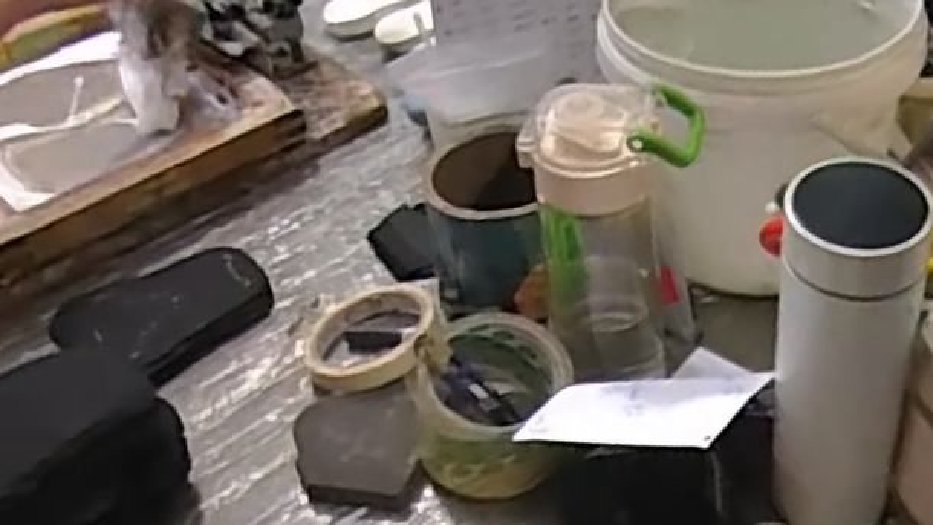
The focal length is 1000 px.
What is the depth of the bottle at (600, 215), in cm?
60.5
